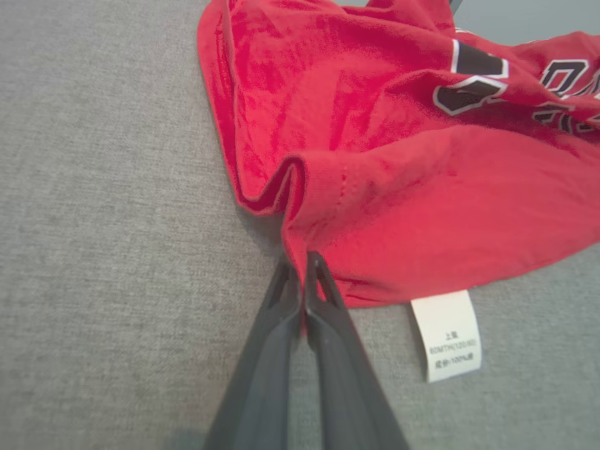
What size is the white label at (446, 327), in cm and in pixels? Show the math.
True size ≈ 3.1 cm
Opposite edges: (440, 295), (456, 375)
Size in the image = √((456 − 440)² + (375 − 295)²) = 82 px
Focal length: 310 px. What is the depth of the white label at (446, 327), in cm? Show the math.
Depth = focal length × true size ÷ size in the image = 310 × 3.1 ÷ 82 = 11.7 cm
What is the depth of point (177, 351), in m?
0.099
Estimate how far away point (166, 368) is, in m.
0.097
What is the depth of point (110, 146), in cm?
12.8
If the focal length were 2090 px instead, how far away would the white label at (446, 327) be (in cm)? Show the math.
Depth = focal length × true size ÷ size in the image = 2090 × 3.1 ÷ 82 = 79.0 cm
